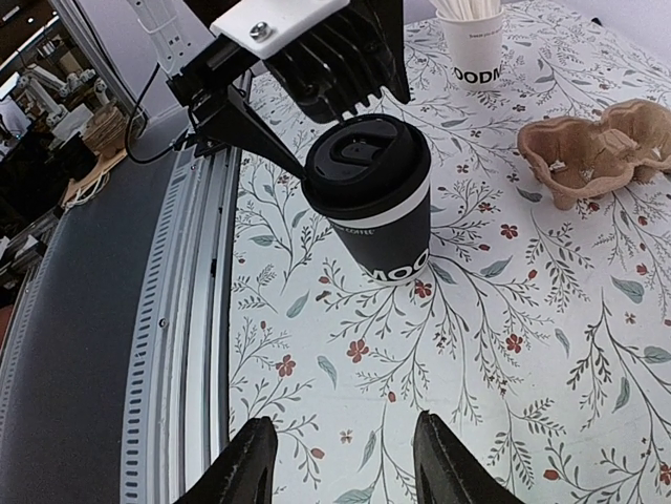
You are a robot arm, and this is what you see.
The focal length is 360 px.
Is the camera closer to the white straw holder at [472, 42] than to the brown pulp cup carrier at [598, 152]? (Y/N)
N

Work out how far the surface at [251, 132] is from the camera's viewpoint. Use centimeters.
17.8cm

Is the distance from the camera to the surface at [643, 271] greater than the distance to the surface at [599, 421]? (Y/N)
Y

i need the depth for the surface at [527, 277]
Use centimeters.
26.4cm

